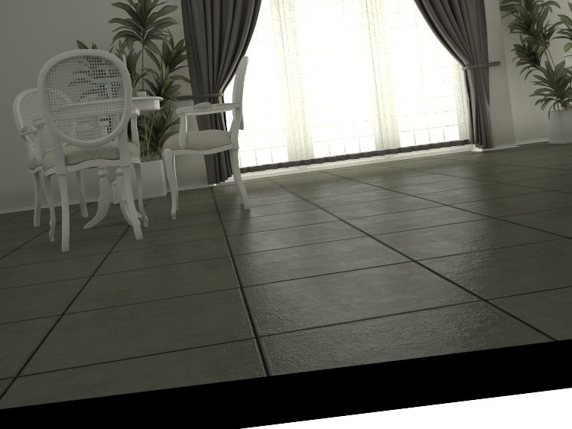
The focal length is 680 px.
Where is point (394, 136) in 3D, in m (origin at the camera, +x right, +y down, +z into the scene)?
(1.17, -0.84, 7.22)

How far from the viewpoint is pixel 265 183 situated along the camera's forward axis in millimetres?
6576

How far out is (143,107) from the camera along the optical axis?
4.38 m

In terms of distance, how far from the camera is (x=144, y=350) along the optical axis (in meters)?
1.78

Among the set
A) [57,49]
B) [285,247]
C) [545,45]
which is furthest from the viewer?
[545,45]

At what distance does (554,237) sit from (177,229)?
7.34ft

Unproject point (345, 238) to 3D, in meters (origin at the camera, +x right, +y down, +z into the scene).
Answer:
(0.26, 0.10, 3.05)

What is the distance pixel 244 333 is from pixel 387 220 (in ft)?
5.63

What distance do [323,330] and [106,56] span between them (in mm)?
2366

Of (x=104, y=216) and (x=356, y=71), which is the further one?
(x=356, y=71)

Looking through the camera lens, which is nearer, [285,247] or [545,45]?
[285,247]

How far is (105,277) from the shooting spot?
9.28 feet

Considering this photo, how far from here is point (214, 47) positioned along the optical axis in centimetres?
669

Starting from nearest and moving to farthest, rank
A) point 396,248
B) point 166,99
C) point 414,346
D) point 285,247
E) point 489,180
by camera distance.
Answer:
point 414,346 < point 396,248 < point 285,247 < point 489,180 < point 166,99

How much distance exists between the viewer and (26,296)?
8.67 feet

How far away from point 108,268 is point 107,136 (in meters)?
0.93

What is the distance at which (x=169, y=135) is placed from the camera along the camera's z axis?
6714mm

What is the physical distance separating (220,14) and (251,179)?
1.81m

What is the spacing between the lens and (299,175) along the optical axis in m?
7.14

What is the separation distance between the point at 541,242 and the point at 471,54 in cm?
507

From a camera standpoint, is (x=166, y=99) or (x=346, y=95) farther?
(x=346, y=95)

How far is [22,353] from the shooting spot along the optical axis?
1891 mm

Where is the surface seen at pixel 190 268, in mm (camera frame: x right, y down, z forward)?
(-386, 214, 2797)
